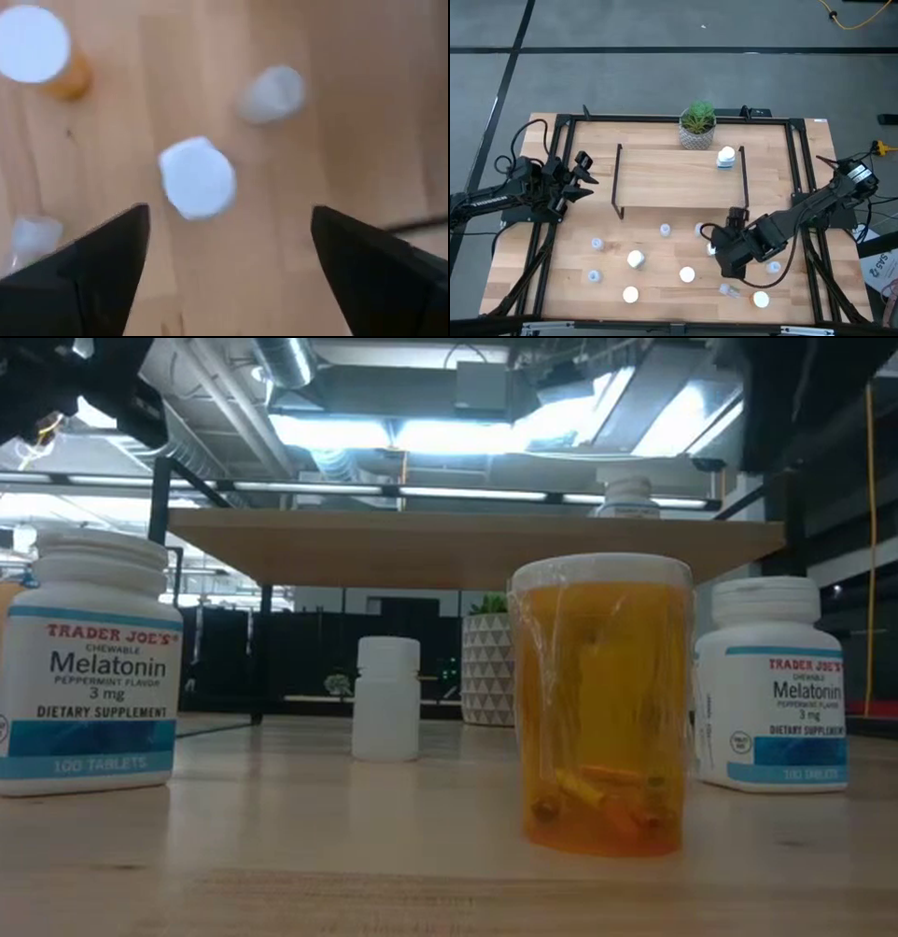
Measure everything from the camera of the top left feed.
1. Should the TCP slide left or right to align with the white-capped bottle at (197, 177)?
left
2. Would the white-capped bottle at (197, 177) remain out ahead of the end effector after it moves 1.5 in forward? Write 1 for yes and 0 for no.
1
